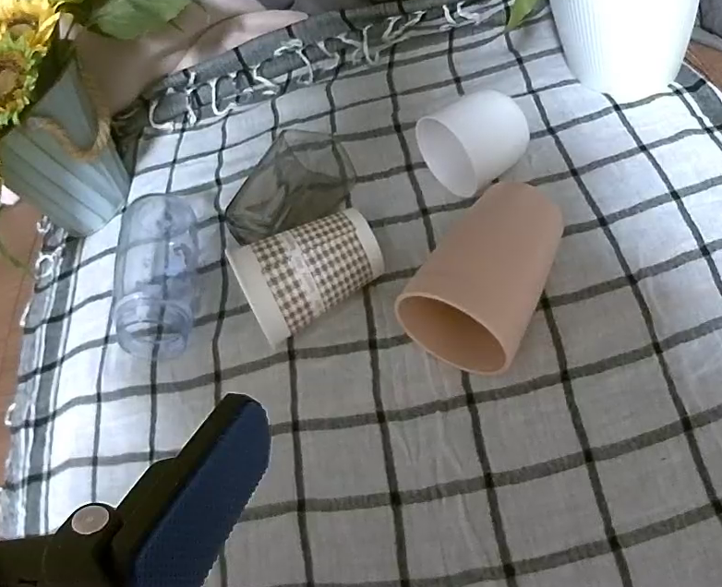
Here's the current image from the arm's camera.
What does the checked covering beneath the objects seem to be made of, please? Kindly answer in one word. Fabric
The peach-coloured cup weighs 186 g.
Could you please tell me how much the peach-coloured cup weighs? The peach-coloured cup weighs 186 g.
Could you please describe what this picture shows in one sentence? Several cups and clear containers lie on a black-and-white checked cloth, with a vase of sunflowers and a white pot behind them and part of a gripper in the foreground.
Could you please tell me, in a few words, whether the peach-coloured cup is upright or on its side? Lying on its side
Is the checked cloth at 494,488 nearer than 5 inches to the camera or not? no
